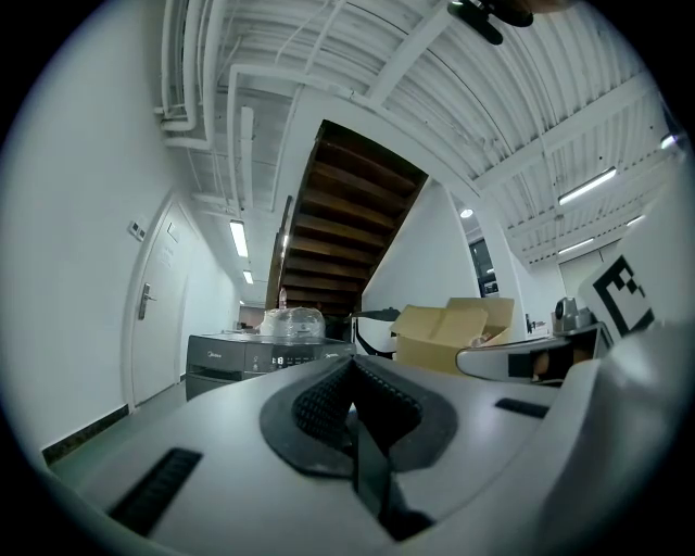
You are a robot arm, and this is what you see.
Q1. What's the camera-distance offset of pixel (219, 234) beyond pixel (283, 335)?
(A) 3.5 m
(B) 1.3 m
(C) 2.1 m
(D) 0.8 m
A1. (B) 1.3 m

Q2. Can you tell how far pixel (324, 250) is from the camera?
(A) 2.9 m
(B) 1.9 m
A2. (B) 1.9 m

Q3. Report the depth value at pixel (471, 166).
(A) 0.8 m
(B) 1.5 m
(C) 0.4 m
(D) 0.2 m
A3. (B) 1.5 m

Q4. Which sits in front relative to the camera, pixel (317, 158) or pixel (293, 279)?
(A) pixel (317, 158)
(B) pixel (293, 279)
A4. (A) pixel (317, 158)

